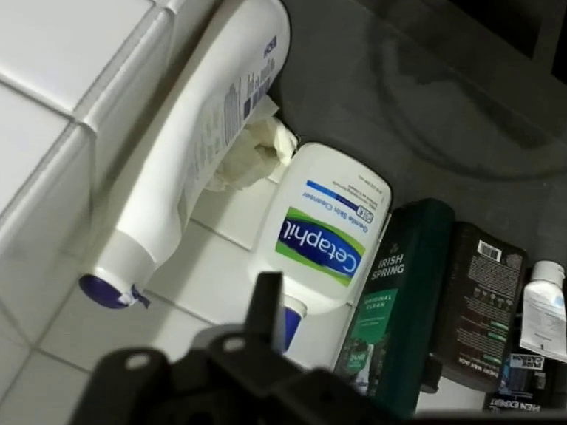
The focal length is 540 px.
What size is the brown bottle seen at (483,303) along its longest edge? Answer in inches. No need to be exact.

5 in.

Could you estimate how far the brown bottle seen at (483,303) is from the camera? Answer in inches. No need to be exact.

19 in.

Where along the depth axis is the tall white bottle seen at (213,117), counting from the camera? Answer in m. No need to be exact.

0.33 m.

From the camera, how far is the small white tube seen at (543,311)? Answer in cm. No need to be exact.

49 cm.

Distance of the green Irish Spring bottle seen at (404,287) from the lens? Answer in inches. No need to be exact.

18 in.

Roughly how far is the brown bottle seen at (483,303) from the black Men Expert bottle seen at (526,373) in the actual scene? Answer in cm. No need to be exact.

7 cm.

